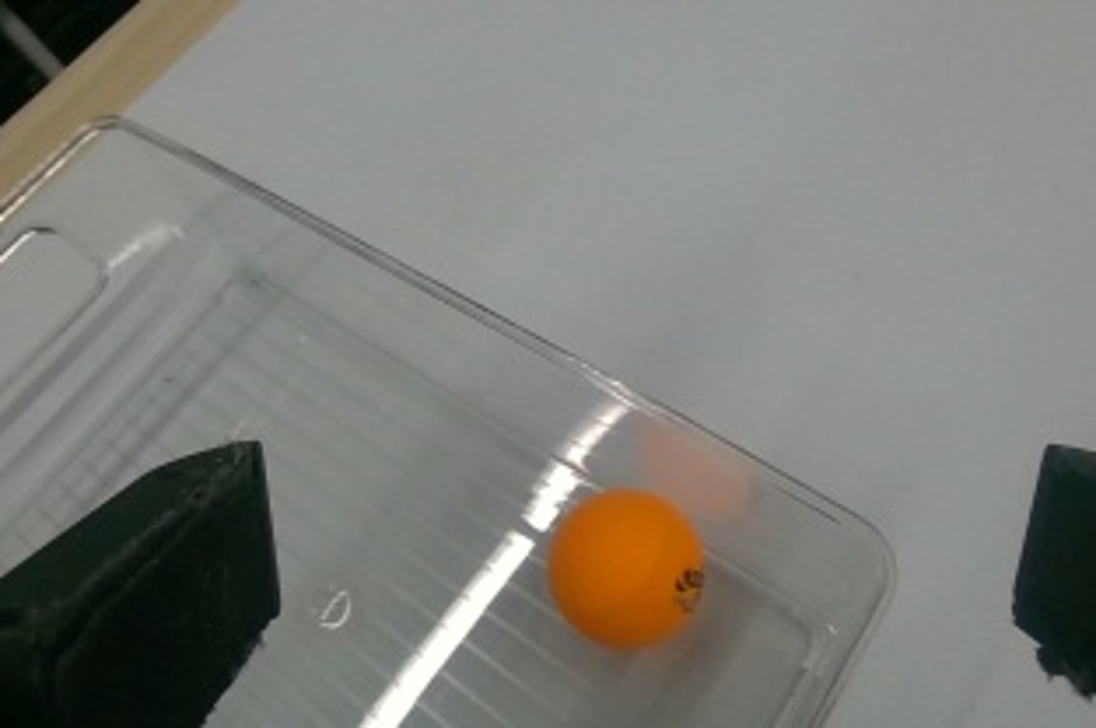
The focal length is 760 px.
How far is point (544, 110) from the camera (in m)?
0.30
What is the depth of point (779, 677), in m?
0.20
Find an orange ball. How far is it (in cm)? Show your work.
Position in the image: (625, 572)
Endpoints: (548, 568), (702, 568)
Size in the image = 702 − 548 = 154 px
True size ≈ 3.7 cm
Depth = focal length × true size ÷ size in the image = 760 × 3.7 ÷ 154 = 18.3 cm
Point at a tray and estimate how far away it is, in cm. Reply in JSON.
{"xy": [159, 320], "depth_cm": 28.9}
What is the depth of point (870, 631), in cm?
20.1
